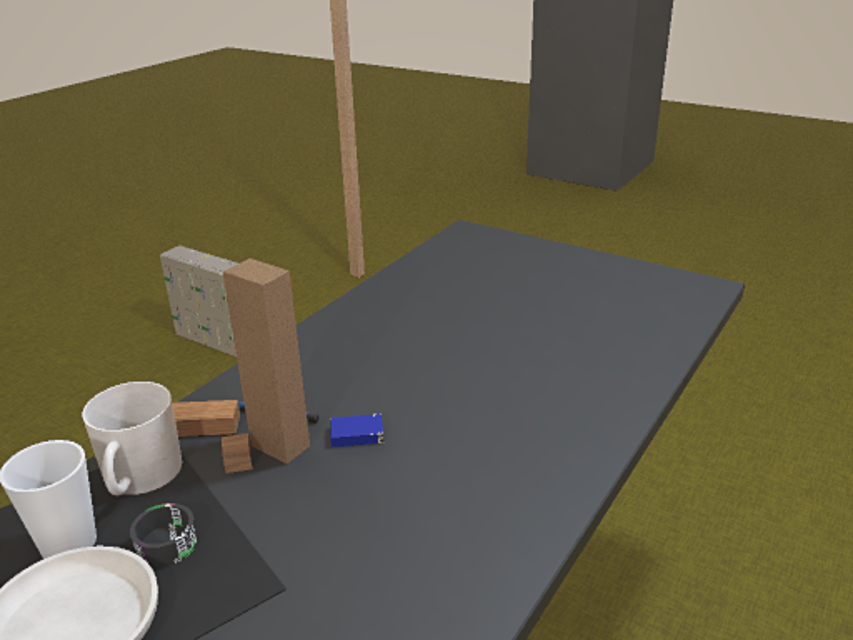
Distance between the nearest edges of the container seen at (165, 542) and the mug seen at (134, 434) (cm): 4
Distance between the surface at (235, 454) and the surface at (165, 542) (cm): 14
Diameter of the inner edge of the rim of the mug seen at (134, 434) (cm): 8
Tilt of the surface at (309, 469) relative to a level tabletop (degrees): 0
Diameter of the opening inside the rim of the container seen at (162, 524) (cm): 5
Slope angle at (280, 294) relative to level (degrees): 90
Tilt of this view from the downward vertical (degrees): 60
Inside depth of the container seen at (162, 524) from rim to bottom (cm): 2
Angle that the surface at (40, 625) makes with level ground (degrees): 0
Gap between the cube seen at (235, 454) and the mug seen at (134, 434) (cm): 5
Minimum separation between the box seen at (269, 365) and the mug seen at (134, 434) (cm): 7
